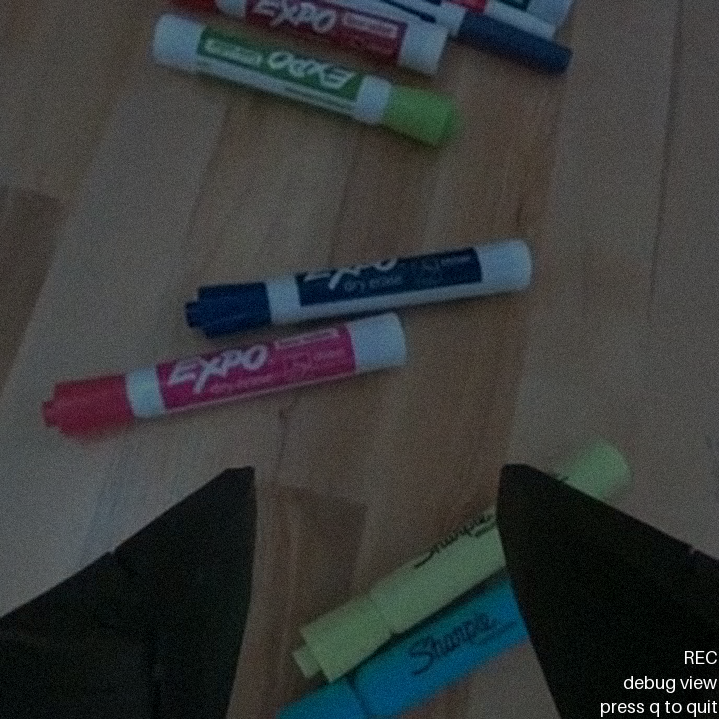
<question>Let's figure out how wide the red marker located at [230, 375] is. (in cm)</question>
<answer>Approx. 1.8 cm</answer>
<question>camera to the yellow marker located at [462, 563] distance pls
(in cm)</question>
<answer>Approx. 20.8 cm</answer>
